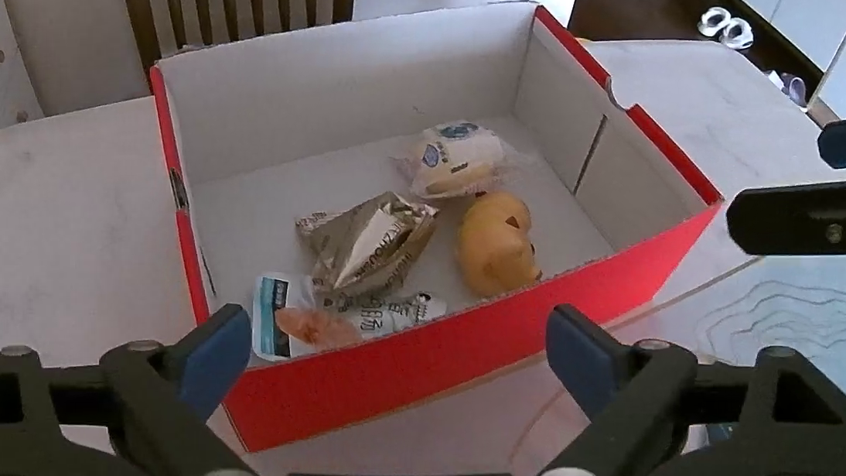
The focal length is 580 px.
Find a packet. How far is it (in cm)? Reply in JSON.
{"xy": [368, 248], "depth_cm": 32.7}
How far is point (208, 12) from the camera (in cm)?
100.8
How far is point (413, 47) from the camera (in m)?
0.40
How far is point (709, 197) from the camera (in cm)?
29.8
